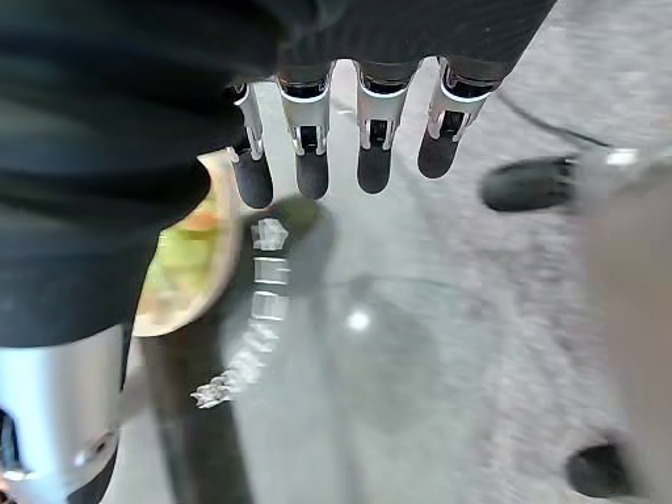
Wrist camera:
- Which one is less deep in the scene, the spot at pixel (658, 11) or the spot at pixel (526, 1)?
- The spot at pixel (526, 1)
- Which one is less deep in the scene, the spot at pixel (562, 319) or the spot at pixel (393, 496)?
- The spot at pixel (562, 319)
- Which one is less deep in the scene, the spot at pixel (319, 264) or the spot at pixel (181, 183)?
- The spot at pixel (181, 183)
- the depth at the spot at pixel (33, 474)?
- ~3.8 inches
- In the actual world, the spot at pixel (33, 474) is how far from the spot at pixel (658, 11)?
- ~30.8 inches
